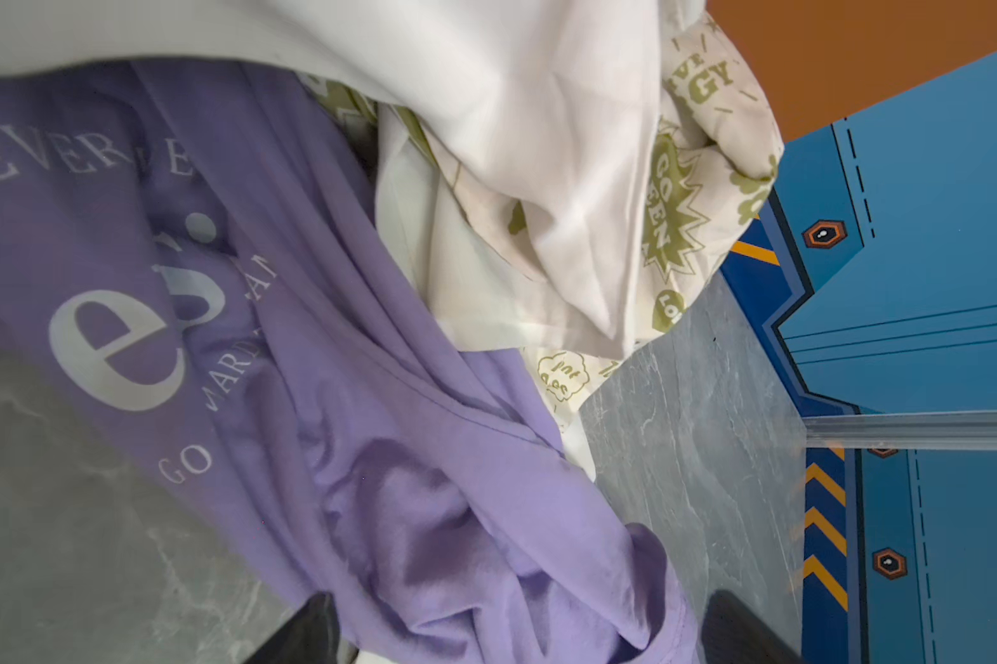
### If you cut the photo in half but wanted to keep the part of the cloth at pixel column 271, row 305, which half would you throw away, left or right?
a) left b) right
b

### In a selfie-style mirrored version of this photo, is the cloth at pixel column 271, row 305 on the left side?
a) yes b) no
b

